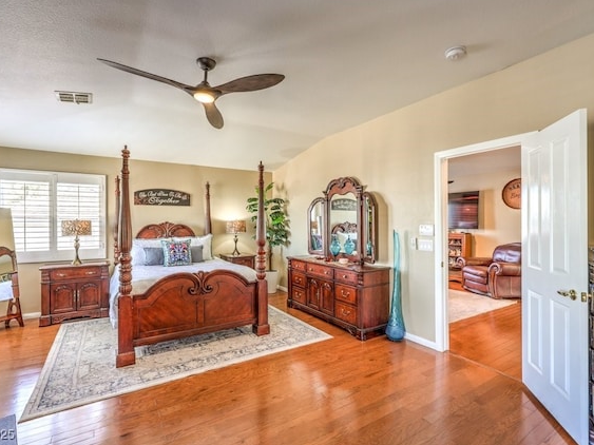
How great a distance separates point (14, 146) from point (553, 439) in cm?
666

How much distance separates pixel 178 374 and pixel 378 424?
1.80m

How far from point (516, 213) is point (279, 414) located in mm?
6417

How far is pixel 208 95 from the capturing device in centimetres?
251

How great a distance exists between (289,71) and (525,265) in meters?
2.67

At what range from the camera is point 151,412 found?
236 cm

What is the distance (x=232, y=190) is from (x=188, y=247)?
1.74 m

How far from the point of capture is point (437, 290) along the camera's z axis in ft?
11.6

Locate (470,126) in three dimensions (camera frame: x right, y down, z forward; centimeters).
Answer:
(174, -97, 323)

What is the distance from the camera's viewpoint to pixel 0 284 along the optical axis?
3866 millimetres

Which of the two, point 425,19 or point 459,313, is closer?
point 425,19

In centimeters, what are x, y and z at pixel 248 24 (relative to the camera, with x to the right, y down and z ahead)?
(-34, -138, 221)

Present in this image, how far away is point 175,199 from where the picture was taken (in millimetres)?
5739

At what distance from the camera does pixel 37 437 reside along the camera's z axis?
208 centimetres

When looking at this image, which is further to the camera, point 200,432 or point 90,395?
point 90,395

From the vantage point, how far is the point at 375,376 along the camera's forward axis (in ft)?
9.54

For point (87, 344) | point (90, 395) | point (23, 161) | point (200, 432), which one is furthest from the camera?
point (23, 161)

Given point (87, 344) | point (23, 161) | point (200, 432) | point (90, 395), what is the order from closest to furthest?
point (200, 432), point (90, 395), point (87, 344), point (23, 161)

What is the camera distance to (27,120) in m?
3.71

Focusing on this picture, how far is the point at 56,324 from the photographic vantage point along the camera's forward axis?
4322mm

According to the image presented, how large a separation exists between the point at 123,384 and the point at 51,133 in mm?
3425

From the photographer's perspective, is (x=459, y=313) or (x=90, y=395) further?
(x=459, y=313)

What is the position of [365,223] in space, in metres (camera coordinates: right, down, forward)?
(0.90, 0.01, 4.20)
